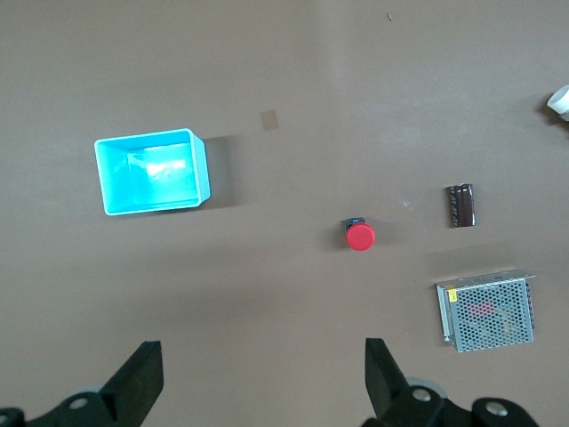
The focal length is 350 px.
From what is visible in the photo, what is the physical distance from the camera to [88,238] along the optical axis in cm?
57.6

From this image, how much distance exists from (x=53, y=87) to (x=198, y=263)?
36.9 centimetres

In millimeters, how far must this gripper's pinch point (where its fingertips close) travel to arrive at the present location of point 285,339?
428

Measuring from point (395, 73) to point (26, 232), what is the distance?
2.155 ft

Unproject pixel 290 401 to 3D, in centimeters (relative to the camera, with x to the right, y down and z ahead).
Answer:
(0.5, 31.2, 58.1)

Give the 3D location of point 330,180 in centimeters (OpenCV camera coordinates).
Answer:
(6.7, -5.8, 53.4)

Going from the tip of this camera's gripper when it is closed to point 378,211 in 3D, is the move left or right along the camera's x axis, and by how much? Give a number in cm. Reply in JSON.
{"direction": "right", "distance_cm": 15.1}

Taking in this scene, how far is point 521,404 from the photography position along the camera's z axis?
550 mm

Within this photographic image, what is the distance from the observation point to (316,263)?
0.55m

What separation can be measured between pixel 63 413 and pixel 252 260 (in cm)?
45.9

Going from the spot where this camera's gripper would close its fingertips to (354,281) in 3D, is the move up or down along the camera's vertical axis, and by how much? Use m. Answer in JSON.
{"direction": "down", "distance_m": 0.040}

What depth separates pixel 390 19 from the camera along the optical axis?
50.1 cm

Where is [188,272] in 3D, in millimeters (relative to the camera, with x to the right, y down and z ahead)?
(-164, 91, 569)

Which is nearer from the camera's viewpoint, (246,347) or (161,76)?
(161,76)

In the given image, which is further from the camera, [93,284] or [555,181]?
[93,284]

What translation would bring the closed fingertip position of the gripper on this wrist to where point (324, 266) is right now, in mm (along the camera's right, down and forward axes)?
(69, 16, 386)

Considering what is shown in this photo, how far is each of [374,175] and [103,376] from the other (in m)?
0.58

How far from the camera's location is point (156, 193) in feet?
1.83

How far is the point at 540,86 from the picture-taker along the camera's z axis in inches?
19.48

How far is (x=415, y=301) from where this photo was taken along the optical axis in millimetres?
545

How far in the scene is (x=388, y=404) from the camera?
0.374 ft

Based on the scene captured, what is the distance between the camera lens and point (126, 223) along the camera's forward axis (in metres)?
0.57

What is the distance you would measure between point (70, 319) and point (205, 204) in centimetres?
32.1

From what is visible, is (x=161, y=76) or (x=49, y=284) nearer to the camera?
(x=161, y=76)

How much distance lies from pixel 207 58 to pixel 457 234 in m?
0.47
